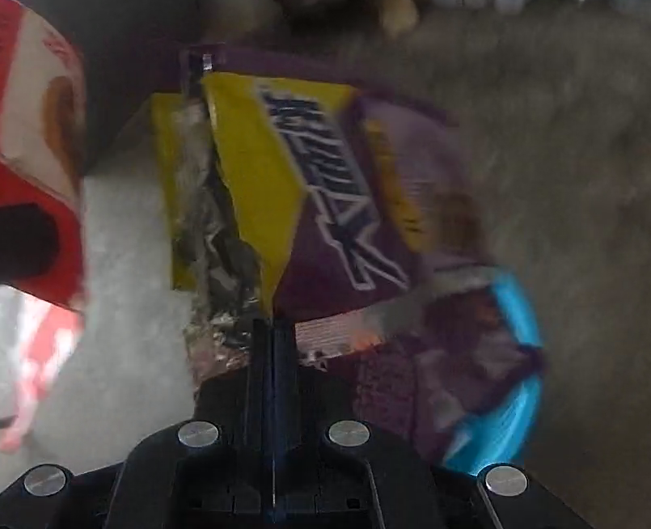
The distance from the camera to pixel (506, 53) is 84.3 cm.
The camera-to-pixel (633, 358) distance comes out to 51.0 cm.
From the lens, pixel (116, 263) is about 81.2 cm away.
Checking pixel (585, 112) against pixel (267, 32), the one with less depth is pixel (585, 112).
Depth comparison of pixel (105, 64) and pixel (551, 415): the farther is pixel (105, 64).
